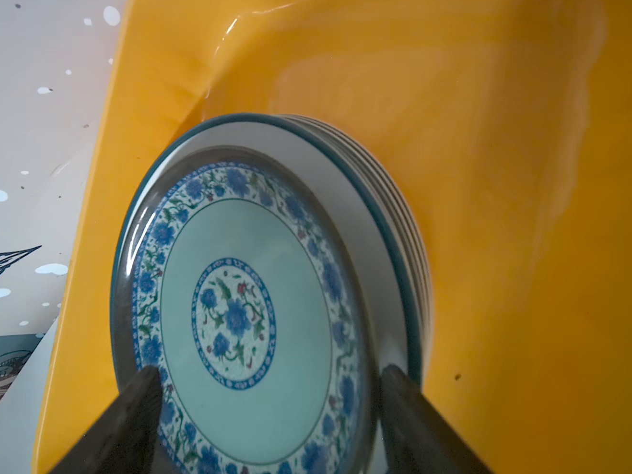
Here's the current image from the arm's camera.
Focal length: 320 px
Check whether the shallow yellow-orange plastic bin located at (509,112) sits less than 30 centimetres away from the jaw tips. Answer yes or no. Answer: Yes
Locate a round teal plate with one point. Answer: (244,306)
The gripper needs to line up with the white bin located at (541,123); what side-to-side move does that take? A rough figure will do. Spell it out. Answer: Not in this picture
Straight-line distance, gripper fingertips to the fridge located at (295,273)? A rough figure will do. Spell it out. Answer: No fridge in view
